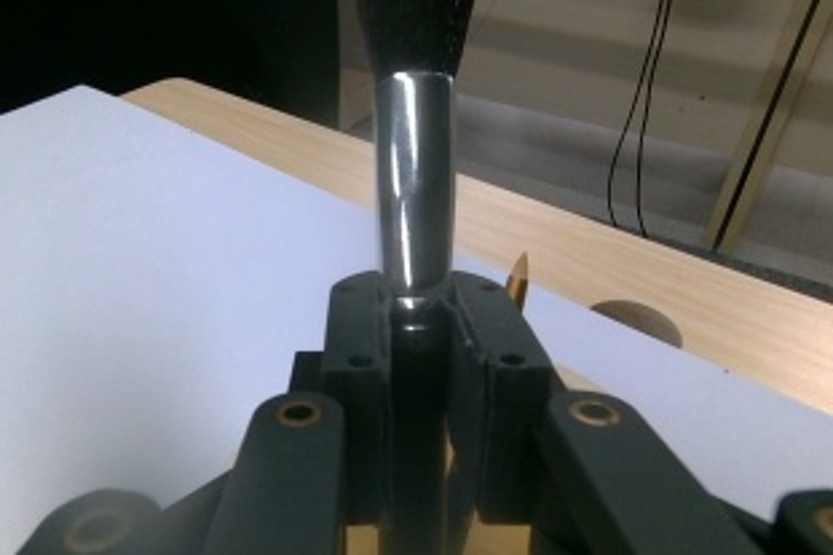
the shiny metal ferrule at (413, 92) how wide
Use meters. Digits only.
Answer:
0.01
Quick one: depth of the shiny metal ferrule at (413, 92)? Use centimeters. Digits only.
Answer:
8
